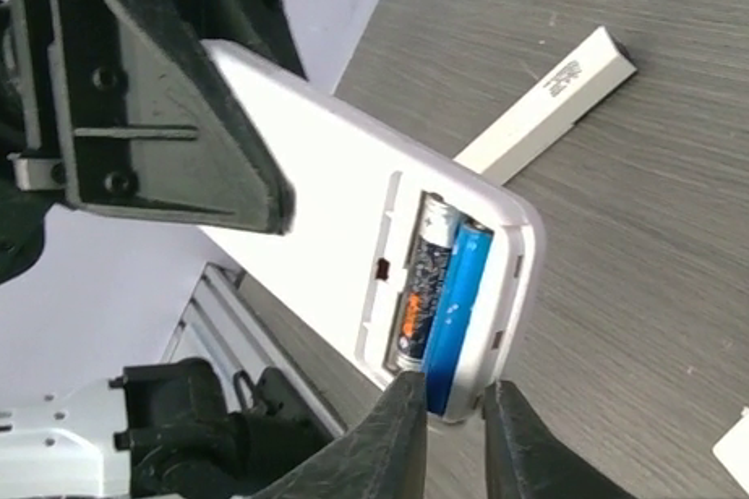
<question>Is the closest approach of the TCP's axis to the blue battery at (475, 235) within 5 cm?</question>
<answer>Yes</answer>
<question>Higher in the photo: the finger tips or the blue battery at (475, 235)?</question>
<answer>The blue battery at (475, 235)</answer>
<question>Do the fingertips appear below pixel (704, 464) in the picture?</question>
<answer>No</answer>
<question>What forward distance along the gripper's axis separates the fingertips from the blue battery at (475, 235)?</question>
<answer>1.3 cm</answer>
